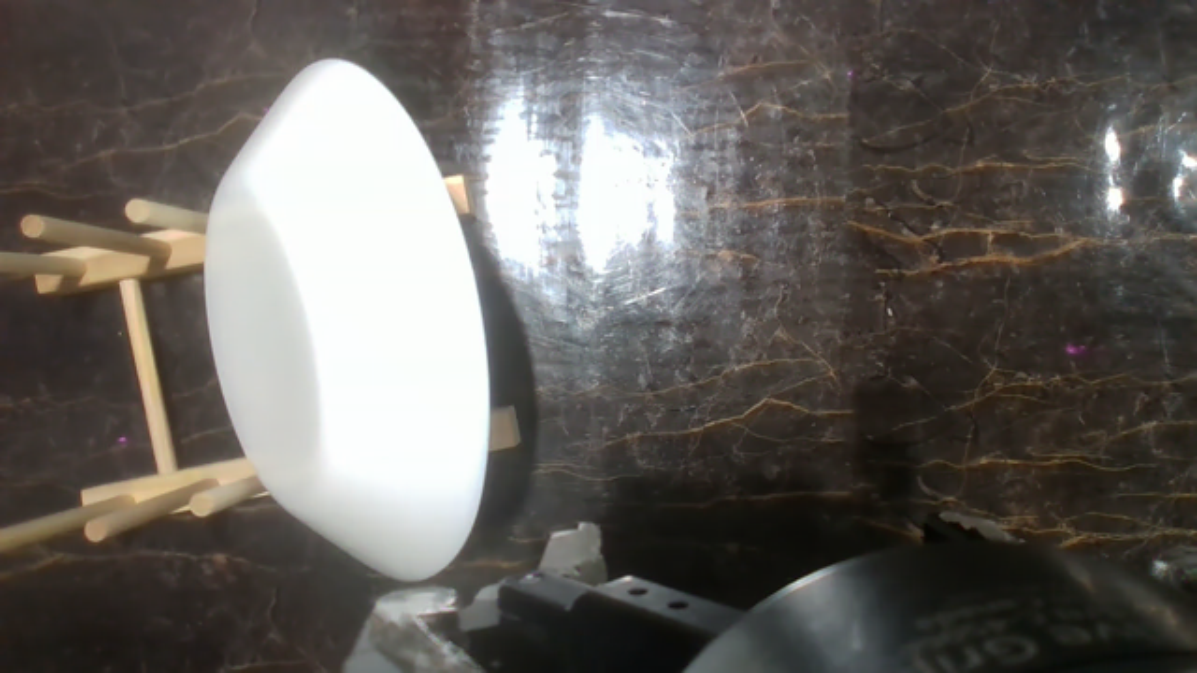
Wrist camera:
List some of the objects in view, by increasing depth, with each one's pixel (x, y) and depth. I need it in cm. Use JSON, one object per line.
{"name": "white bowl", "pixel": [346, 333], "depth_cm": 26.6}
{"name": "wooden dish rack", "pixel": [96, 257], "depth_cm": 40.2}

